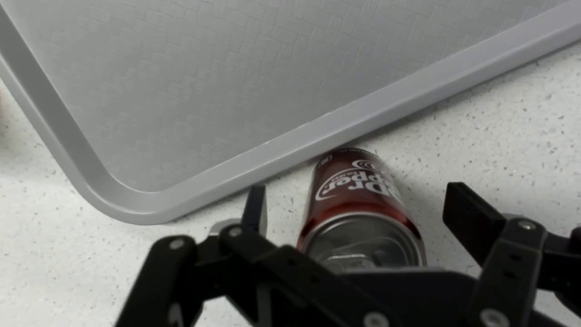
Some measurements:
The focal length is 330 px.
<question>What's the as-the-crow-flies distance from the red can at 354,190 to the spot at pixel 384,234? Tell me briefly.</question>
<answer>Best guess: 0.9 inches.</answer>
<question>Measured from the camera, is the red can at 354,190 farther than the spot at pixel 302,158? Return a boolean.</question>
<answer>False</answer>
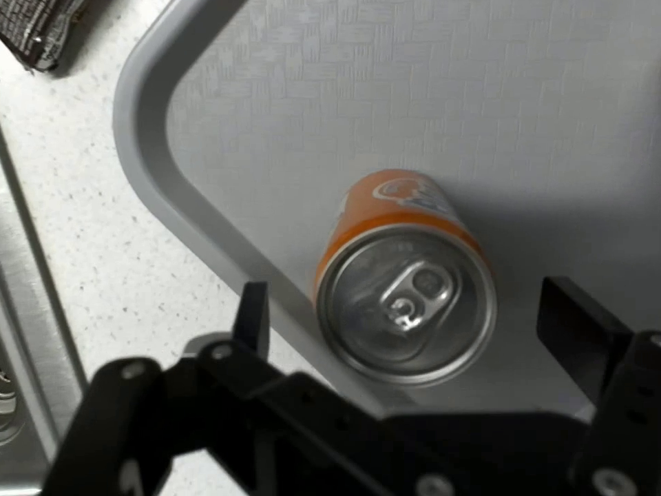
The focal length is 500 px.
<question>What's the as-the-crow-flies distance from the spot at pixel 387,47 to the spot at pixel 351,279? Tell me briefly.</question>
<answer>Best guess: 5.1 inches.</answer>
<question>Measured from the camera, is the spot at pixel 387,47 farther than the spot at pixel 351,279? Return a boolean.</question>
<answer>True</answer>
